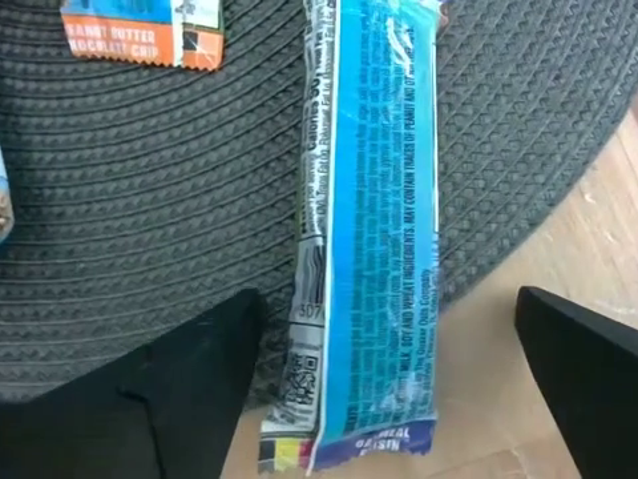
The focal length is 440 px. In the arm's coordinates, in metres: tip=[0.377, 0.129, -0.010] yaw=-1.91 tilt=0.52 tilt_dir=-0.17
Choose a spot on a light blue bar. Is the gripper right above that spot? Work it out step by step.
Light blue bar: pixel (368, 228)
Spot straight below the gripper: (402, 312)
Error right in the picture: about -0.008 m
Error up in the picture: about 0.019 m
Picture right, in the arm's axes = (cos(yaw), sin(yaw)) = (cos(-1.91), sin(-1.91)) = (-0.333, -0.943)
Picture up, in the arm's axes = (-sin(yaw), cos(yaw)) = (0.943, -0.333)
Move = error right * picture right + error up * picture up = -0.008 * (-0.333, -0.943) + 0.019 * (0.943, -0.333) = (0.021, 0.001) m
Target = tip + move = (0.377, 0.129) + (0.021, 0.001) = (0.398, 0.130) m
Distance to move = sqrt(0.021^2 + 0.001^2) = 0.021 m
Lined up (within 0.02 m)? 0.021 >= 0.02, so no
